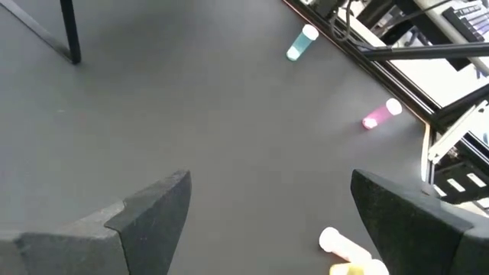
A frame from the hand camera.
<question>Suppose someone nudged the pink bottle at x=390, y=110 farther from the gripper. In the camera's view, would it shift left or right?</question>
<answer>right</answer>
<question>If the pink bottle at x=390, y=110 must end up exactly halfway across the photo, which way does it travel, right or left?</question>
<answer>left</answer>
<question>If you cropped rows off the bottom of the photo one at a time, which of the pink bottle at x=390, y=110 or the white cap at x=309, y=30 would disappear first?</question>
<answer>the pink bottle</answer>
